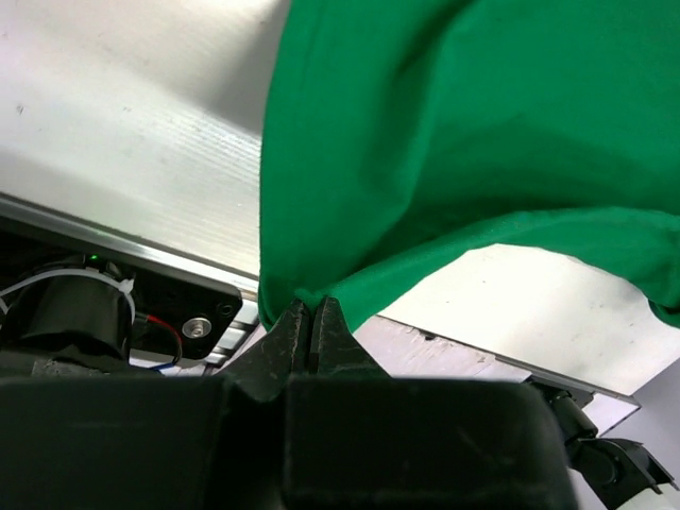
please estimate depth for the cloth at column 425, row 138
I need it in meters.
Estimated at 0.251 meters.
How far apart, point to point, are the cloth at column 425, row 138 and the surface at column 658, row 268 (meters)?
Best guess: 0.339 meters.
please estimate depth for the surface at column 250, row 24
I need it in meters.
Around 0.198 meters.
